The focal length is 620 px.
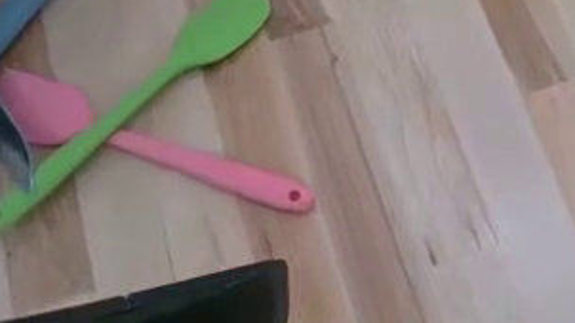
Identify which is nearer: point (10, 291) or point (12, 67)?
point (10, 291)

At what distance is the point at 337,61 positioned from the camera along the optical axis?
37.7 centimetres

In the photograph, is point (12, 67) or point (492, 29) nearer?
point (492, 29)

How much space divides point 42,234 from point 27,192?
0.025m

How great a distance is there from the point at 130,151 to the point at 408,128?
0.527ft

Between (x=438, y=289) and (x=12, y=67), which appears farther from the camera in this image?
(x=12, y=67)

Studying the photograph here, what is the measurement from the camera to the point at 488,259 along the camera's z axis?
0.323 meters

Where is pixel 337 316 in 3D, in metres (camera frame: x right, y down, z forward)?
(0.028, 0.083, 0.329)

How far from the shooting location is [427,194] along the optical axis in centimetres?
34.1

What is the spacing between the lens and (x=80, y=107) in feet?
1.280

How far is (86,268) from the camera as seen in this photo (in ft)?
1.188

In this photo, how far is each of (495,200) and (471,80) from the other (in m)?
0.075

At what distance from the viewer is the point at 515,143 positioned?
1.119ft

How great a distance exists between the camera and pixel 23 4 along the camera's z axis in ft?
1.356

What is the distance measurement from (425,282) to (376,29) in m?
0.158

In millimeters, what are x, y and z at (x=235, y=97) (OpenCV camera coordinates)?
(-29, -38, 380)

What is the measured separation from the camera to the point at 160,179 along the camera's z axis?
1.219ft

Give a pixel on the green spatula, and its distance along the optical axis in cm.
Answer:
(138, 95), 38.2 cm
